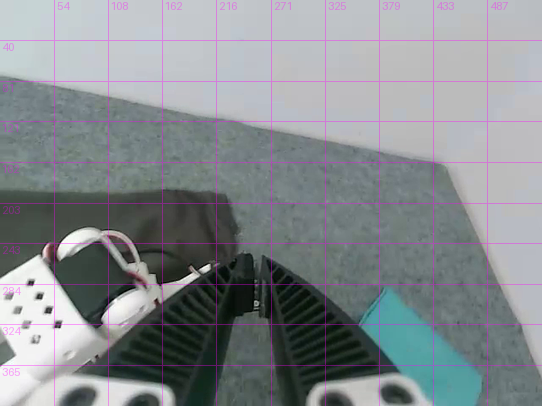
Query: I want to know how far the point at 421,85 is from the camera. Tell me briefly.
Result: Somewhere near 22.1 inches.
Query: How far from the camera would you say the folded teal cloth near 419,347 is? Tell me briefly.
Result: Estimated at 16.8 inches.
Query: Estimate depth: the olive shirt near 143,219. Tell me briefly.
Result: The camera is 17.1 inches from the olive shirt near 143,219.
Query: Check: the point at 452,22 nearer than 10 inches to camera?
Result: no
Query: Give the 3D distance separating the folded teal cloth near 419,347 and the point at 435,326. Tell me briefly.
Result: roughly 2.4 inches
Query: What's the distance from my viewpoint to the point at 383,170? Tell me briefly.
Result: It's roughly 24.9 inches from the lens.
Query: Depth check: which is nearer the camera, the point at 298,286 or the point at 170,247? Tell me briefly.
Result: Pretty sure it's the point at 298,286.
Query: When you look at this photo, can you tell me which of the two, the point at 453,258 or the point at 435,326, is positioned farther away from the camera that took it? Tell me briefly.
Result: The point at 453,258 lies farther out.
